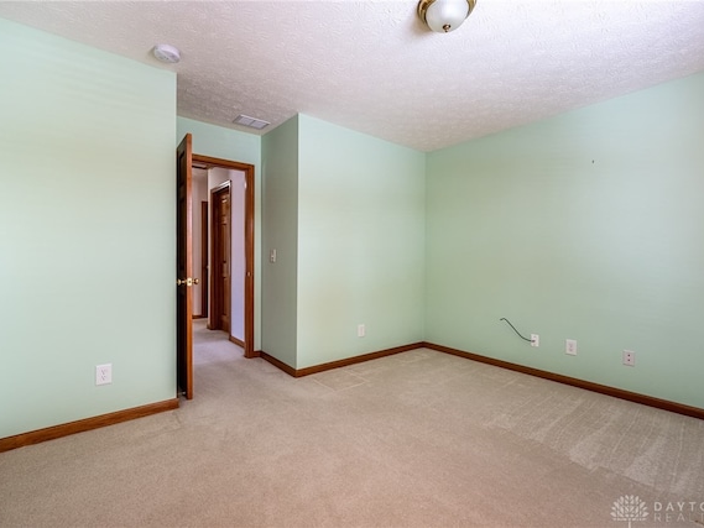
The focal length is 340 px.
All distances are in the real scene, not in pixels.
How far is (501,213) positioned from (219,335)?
161 inches

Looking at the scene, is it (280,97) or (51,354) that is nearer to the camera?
(51,354)

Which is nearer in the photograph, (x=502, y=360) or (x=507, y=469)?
(x=507, y=469)

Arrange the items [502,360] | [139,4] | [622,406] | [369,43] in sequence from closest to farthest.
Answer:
1. [139,4]
2. [369,43]
3. [622,406]
4. [502,360]

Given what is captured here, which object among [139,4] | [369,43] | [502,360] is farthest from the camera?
[502,360]

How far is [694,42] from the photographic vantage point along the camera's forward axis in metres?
2.06

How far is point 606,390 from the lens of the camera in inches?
113

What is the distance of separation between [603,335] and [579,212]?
1.10 metres

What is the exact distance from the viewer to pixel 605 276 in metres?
2.88

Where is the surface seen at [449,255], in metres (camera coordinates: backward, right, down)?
(-4.09, 1.18, -0.10)

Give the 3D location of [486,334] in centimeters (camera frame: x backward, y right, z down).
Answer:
(-373, 149, 78)

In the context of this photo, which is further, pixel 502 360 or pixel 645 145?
pixel 502 360

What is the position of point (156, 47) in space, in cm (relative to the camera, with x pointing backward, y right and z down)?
(-215, -124, -137)

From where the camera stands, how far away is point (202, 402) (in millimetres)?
2649

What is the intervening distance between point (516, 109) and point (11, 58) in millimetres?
3610

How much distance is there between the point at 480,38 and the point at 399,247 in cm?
238

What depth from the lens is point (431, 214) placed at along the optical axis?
4310 millimetres

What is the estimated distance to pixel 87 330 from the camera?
7.23ft

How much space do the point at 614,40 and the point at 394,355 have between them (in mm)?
3293

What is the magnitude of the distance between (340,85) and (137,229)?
6.01ft

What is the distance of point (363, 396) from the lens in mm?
2799

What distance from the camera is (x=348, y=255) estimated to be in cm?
363

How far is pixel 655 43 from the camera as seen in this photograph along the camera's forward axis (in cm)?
207
